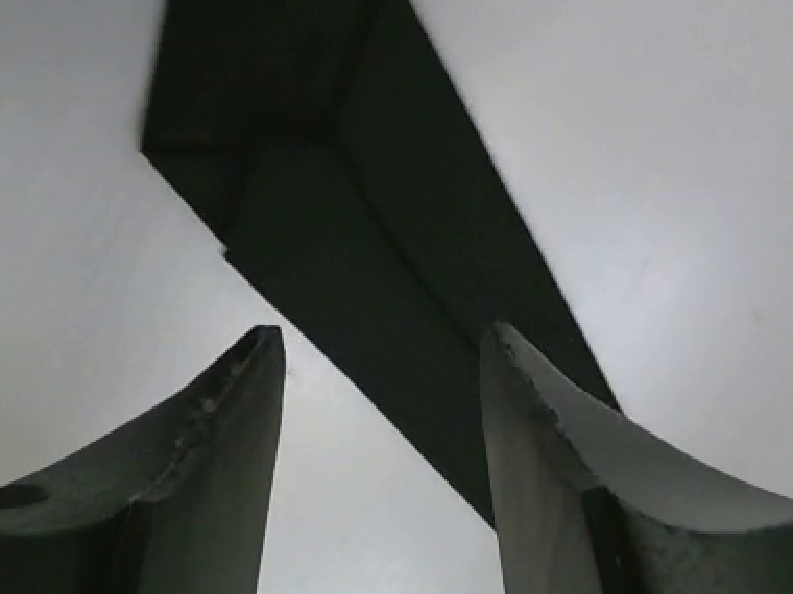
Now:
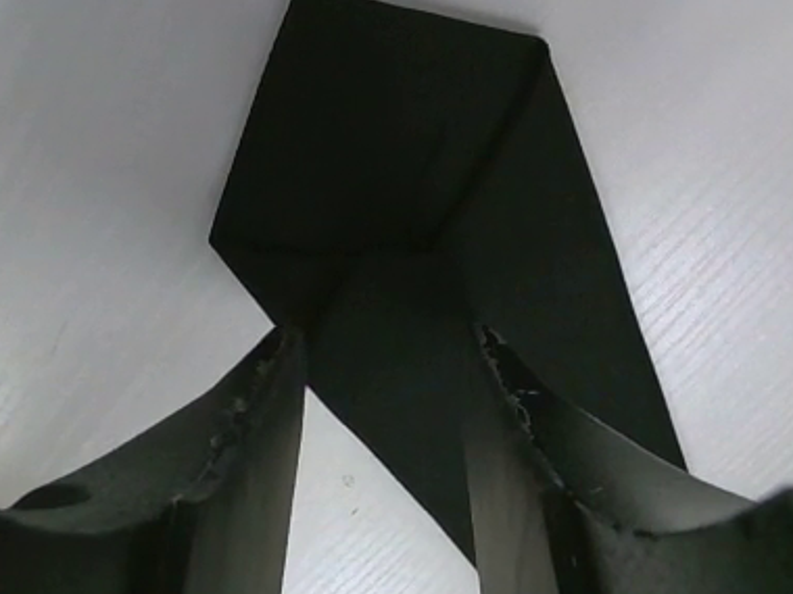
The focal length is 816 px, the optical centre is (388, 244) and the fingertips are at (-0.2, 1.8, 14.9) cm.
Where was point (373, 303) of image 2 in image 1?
[283, 194]
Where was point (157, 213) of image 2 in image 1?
[93, 131]
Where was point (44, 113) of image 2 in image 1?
out of view
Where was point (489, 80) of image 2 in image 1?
out of view
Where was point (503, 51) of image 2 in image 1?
out of view
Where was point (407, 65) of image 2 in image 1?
out of view
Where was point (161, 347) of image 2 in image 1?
[111, 251]
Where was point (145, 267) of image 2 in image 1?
[88, 179]
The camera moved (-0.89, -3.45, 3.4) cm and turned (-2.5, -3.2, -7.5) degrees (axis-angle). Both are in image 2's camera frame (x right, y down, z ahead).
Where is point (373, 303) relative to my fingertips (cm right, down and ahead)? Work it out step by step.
Same point in image 1: (283, 194)
Lens distortion: small
Without the rotation = (283, 194) rotated by (2.5, 3.2, 7.5) degrees = (338, 148)
Disparity in y = 148 - 303 = -155 px
Pixels from centre = 148 - 244 = -96 px
Depth = (focal length × move down - pixels from centre × move ahead) / disparity = (816 × (-3.45) - (-96) × 3.4) / (-155) = (-2815.2 - (-326.4)) / (-155) = -2488.8 / (-155) = 16.1 cm
Right of the camera = (x - centre x) × depth / focal length = (373 - 388) × 16.1 / 816 = -0.3 cm
Down from the camera = (y - centre y) × depth / focal length = (303 - 244) × 16.1 / 816 = 1.2 cm
Offset = (right, down, depth) - fingertips = (-0.3, 1.2, 16.1) - (-0.2, 1.8, 14.9) = (-0.1, -0.6, 1.2) cm
Between the fingers? maybe
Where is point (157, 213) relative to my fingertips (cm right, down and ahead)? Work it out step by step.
Same point in image 1: (93, 131)
Lens distortion: small
Without the rotation = (93, 131) rotated by (2.5, 3.2, 7.5) degrees = (161, 63)
Disparity in y = 63 - 213 = -150 px
Pixels from centre = 63 - 244 = -181 px
Depth = (focal length × move down - pixels from centre × move ahead) / disparity = (816 × (-3.45) - (-181) × 3.4) / (-150) = (-2815.2 - (-615.4)) / (-150) = -2199.8 / (-150) = 14.7 cm
Right of the camera = (x - centre x) × depth / focal length = (157 - 388) × 14.7 / 816 = -4.2 cm
Down from the camera = (y - centre y) × depth / focal length = (213 - 244) × 14.7 / 816 = -0.6 cm
Offset = (right, down, depth) - fingertips = (-4.2, -0.6, 14.7) - (-0.2, 1.8, 14.9) = (-4.0, -2.4, -0.2) cm
Between the fingers? no
